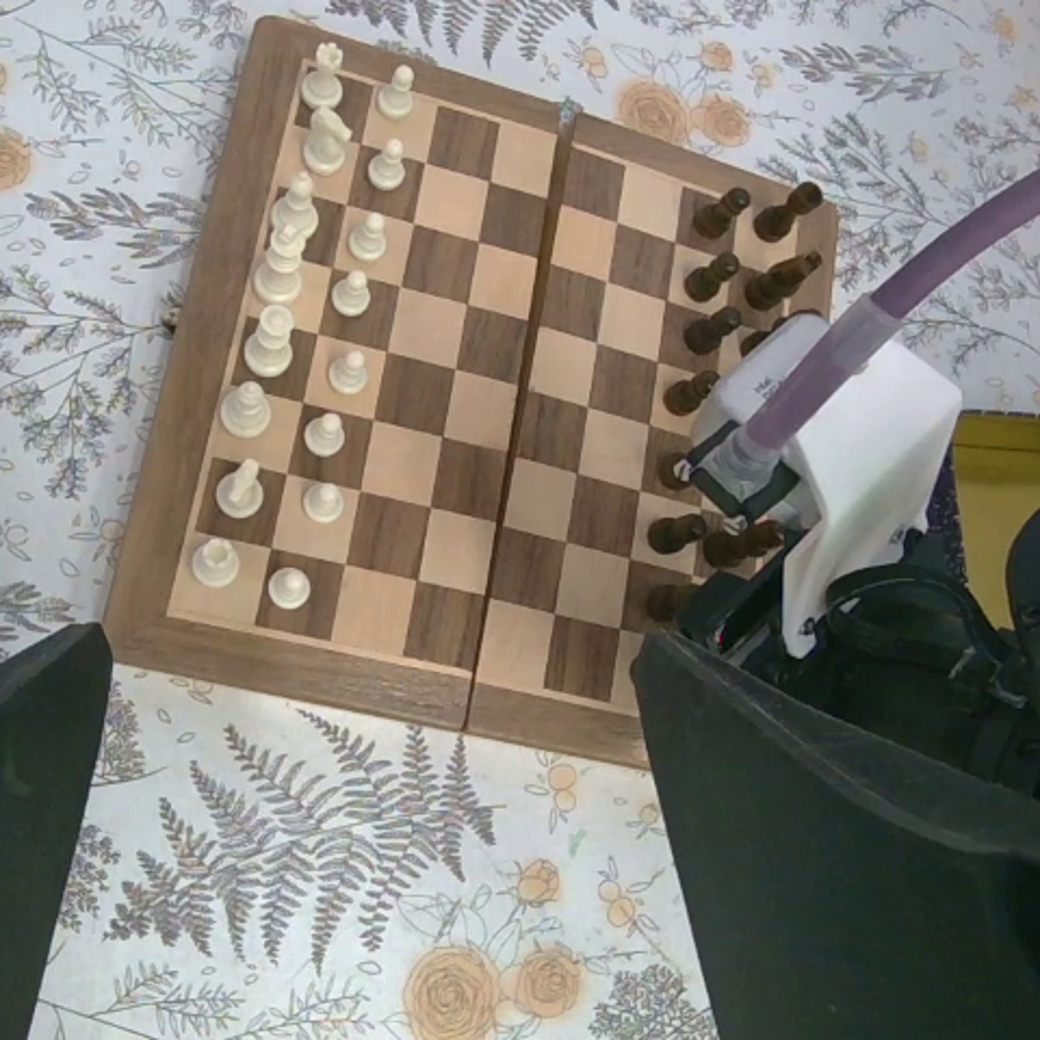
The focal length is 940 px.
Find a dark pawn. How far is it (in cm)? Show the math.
Location: (778, 217)
Edge pixels: (758, 236), (815, 186)
Size in pixels = sqrt((815 - 758)^2 + (236 - 186)^2) = 76 px
Real size ≈ 3.3 cm
Distance = focal length * real size / size in pixels = 940 * 3.3 / 76 = 40.8 cm
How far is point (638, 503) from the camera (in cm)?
40.2
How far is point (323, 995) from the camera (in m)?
0.360
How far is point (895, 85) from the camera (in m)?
0.517
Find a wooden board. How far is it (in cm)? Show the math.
Location: (369, 651)
Edge pixels: (178, 335), (514, 407)
Size in pixels = sqrt((514 - 178)^2 + (407 - 335)^2) = 344 px
Real size ≈ 14.2 cm
Distance = focal length * real size / size in pixels = 940 * 14.2 / 344 = 38.8 cm
